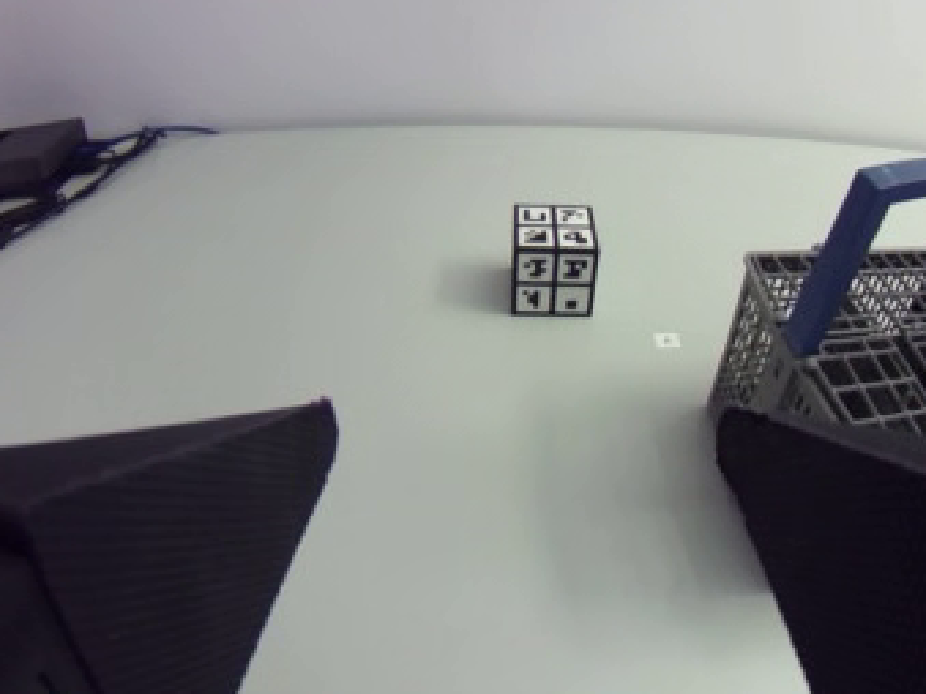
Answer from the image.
Is there more horizontal room between the basket at x=908, y=351 and the left edge of the photo than between it and the right edge?
yes
In a list sorted by increasing x-coordinate, would an object exactly at the image centre come after or before the basket at x=908, y=351?
before
